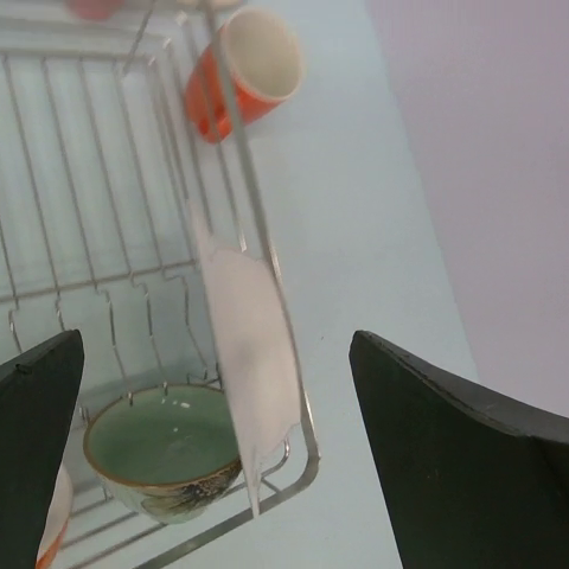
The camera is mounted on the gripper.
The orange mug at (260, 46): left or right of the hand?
To reach the orange mug at (260, 46), the hand has to go right.
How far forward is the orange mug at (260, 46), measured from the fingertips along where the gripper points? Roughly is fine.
Ignoring sideways offset, the orange mug at (260, 46) is ahead of the fingertips along the gripper's pointing direction by 35 centimeters.
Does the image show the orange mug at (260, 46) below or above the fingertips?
In the image, the orange mug at (260, 46) is above the fingertips.
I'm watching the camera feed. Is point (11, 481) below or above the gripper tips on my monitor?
Point (11, 481) appears below the gripper tips in the image.
